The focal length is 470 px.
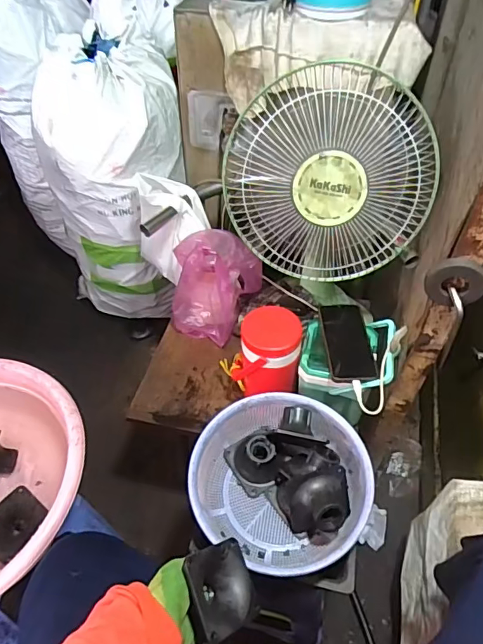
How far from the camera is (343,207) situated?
750 millimetres

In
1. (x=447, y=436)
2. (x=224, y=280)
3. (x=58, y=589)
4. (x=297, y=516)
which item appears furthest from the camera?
(x=447, y=436)

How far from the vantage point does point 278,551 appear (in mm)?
704

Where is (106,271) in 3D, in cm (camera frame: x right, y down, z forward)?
(-40.2, -15.0, 141.2)

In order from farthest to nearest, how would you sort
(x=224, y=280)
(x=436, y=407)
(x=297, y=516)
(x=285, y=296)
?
(x=436, y=407), (x=285, y=296), (x=224, y=280), (x=297, y=516)

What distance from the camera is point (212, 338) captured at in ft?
3.438

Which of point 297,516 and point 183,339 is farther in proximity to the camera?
point 183,339

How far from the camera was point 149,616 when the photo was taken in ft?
1.579

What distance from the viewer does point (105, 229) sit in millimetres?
1271

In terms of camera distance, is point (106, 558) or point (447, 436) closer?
point (106, 558)

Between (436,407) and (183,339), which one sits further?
(436,407)

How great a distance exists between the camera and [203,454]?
0.739m

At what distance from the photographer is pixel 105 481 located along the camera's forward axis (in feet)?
4.791

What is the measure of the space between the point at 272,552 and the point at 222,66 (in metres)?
0.986

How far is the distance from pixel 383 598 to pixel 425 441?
1.327 ft

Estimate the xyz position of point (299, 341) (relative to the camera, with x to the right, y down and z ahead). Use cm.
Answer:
(9.8, 3.3, 80.6)

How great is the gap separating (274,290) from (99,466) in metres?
0.821

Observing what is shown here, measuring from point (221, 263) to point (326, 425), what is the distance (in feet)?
1.190

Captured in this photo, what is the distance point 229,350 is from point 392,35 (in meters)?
0.715

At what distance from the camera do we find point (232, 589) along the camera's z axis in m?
0.577

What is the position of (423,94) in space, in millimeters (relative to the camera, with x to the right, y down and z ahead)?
(408, -510, 1066)

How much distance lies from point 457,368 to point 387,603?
1.885 feet

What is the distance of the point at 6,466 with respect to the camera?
2.769 feet
